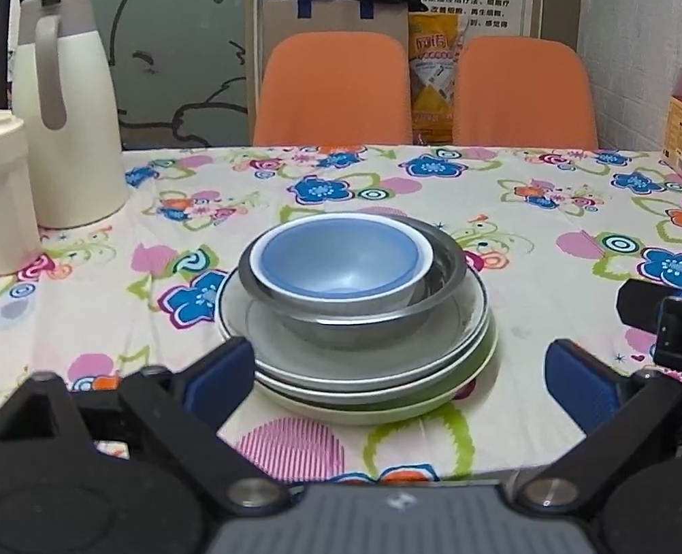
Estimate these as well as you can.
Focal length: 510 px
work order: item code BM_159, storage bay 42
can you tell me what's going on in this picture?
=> a black gripper is reaching toward a stack of bowls and plates on a table with a flowery cloth, with chairs and a pale jug around it.
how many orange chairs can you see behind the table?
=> there are two orange chairs.
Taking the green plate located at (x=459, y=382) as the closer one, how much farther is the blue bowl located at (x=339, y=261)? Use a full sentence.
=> Measured from the camera, the blue bowl located at (x=339, y=261) sits behind the green plate located at (x=459, y=382) by 9.1 centimeters.
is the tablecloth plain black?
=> no, the tablecloth is a pale color with a bright floral pattern.
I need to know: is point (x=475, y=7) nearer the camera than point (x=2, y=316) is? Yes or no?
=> no
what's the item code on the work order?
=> the item code is BM_159.
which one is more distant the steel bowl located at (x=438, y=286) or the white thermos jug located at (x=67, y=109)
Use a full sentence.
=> Ranking the steel bowl located at (x=438, y=286) and the white thermos jug located at (x=67, y=109) by depth, the farther comes out as the white thermos jug.
